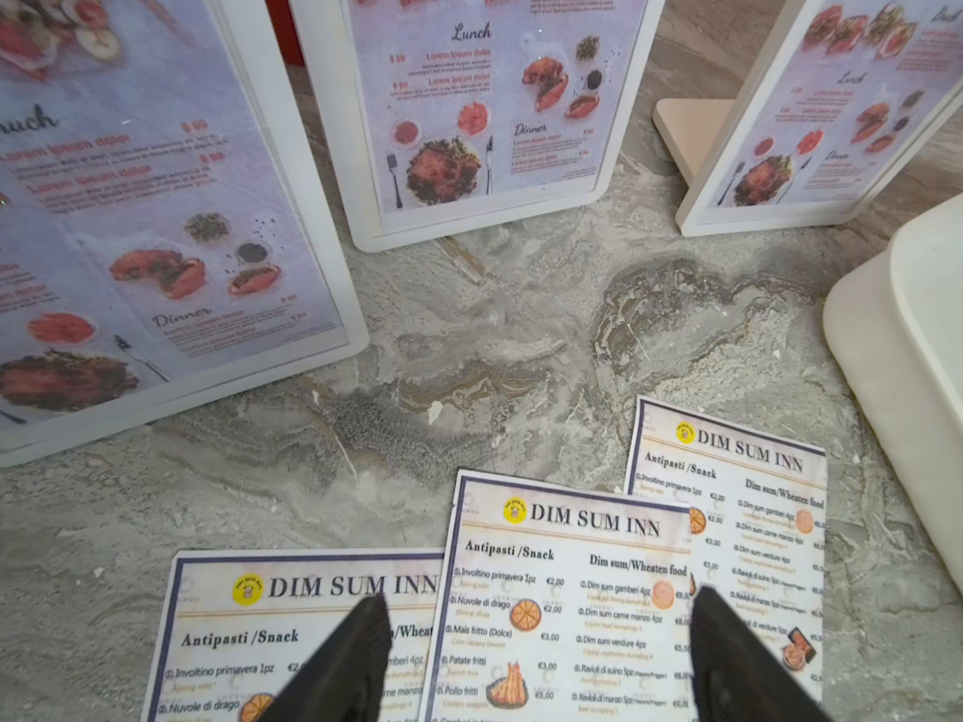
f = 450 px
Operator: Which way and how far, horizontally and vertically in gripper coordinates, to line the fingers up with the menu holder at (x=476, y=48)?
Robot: left 2.7 cm, then up 10.9 cm
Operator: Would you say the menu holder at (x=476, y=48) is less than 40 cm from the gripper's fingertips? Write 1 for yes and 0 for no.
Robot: 1
